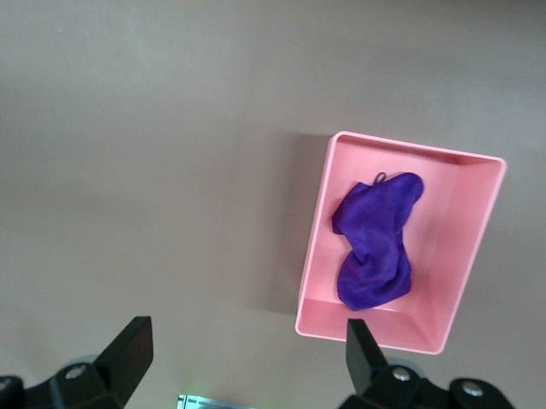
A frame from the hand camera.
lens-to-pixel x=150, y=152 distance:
556 millimetres
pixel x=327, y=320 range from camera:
567 millimetres
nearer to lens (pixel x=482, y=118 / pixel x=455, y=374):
pixel x=482, y=118
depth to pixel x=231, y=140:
547 millimetres
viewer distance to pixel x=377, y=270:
567 millimetres
